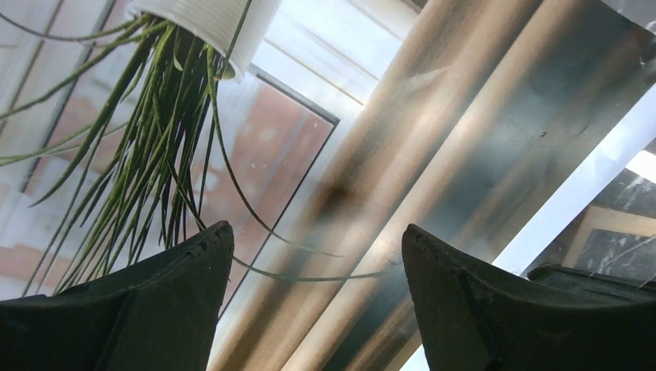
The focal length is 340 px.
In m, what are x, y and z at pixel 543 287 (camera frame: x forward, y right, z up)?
(0.080, 0.054, -0.024)

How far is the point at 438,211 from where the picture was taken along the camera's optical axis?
199 millimetres

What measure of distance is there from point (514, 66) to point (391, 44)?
0.237 feet

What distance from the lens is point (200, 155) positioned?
0.148 m

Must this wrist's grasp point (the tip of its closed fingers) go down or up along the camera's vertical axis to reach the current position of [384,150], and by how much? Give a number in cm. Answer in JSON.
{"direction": "up", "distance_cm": 3.8}

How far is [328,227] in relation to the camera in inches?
7.19

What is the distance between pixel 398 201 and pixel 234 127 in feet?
0.323

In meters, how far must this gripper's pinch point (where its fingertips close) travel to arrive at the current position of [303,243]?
0.034

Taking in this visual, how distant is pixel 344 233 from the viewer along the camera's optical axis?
0.187m

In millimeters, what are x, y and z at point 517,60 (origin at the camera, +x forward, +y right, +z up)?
(177, 105, 69)

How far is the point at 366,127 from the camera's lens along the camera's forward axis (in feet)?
0.558

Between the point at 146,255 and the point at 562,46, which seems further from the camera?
the point at 562,46

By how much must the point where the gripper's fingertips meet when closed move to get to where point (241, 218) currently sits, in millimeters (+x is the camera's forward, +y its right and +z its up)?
(15, -37, 3)

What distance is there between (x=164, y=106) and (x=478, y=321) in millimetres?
134

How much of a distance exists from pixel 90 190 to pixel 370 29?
14.1 centimetres

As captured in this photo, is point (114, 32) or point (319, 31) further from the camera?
point (319, 31)

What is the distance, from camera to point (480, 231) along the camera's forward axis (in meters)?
0.213

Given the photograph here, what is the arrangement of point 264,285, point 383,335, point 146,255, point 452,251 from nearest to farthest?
1. point 452,251
2. point 146,255
3. point 264,285
4. point 383,335

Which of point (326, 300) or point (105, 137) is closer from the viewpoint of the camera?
point (105, 137)

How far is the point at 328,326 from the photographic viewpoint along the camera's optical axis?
0.675 ft

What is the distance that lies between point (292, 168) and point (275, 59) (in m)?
0.051

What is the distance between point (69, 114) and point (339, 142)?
0.375 ft

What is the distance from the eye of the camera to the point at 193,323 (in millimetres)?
105

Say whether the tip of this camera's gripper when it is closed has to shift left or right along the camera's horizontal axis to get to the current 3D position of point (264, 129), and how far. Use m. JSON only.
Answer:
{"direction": "left", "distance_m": 0.024}

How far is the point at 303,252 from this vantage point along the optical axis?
18.2 cm

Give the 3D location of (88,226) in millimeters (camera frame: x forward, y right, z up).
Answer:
(142, -100, -16)

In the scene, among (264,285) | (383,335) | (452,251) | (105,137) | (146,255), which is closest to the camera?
(452,251)
